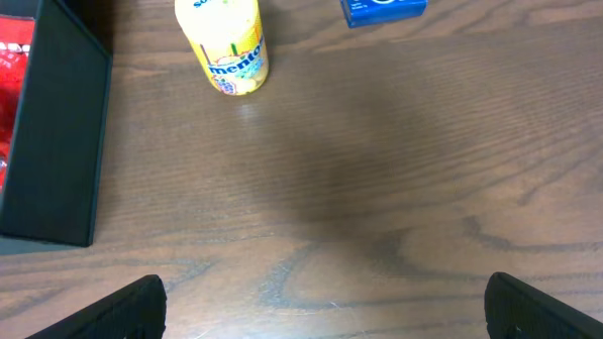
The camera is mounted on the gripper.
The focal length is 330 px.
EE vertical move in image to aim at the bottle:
Up
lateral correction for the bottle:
Left: 6.8 cm
